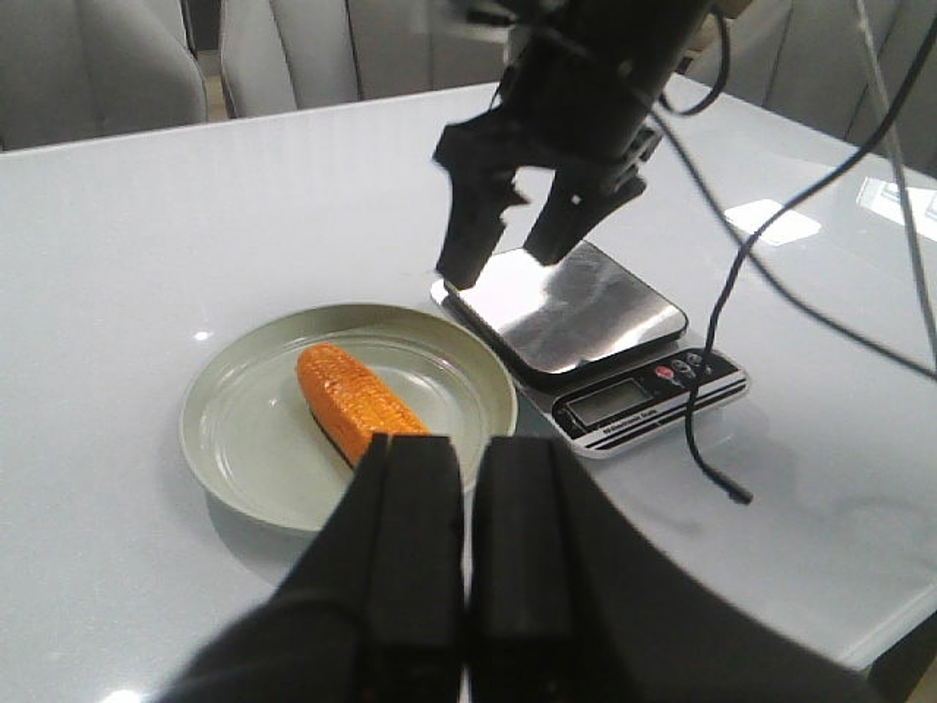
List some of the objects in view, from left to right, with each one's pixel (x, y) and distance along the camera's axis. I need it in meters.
gray chair: [71, 69], 0.977 m
light green plate: [251, 437], 0.428 m
gray chair: [277, 56], 1.103 m
orange carrot: [349, 402], 0.406 m
digital kitchen scale: [603, 356], 0.465 m

